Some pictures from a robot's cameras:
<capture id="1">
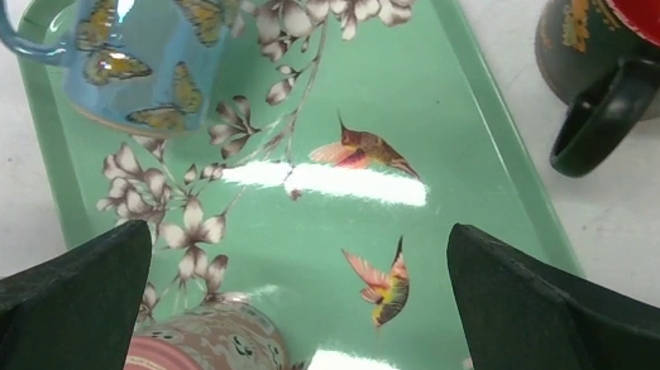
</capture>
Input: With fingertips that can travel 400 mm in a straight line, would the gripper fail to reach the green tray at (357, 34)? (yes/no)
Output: no
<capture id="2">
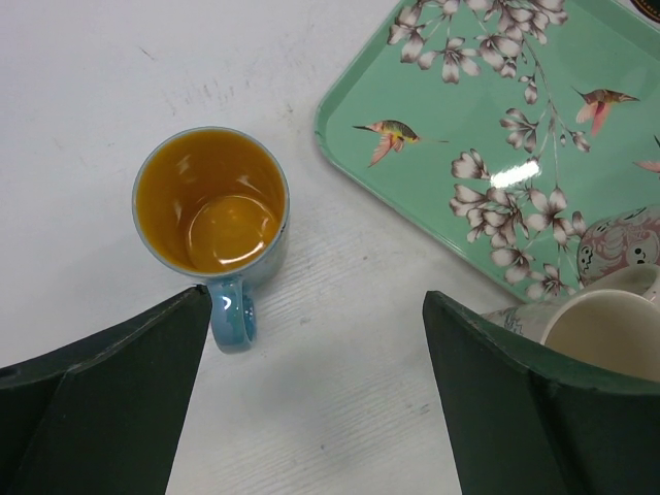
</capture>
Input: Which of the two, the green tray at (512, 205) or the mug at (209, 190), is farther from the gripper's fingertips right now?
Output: the green tray
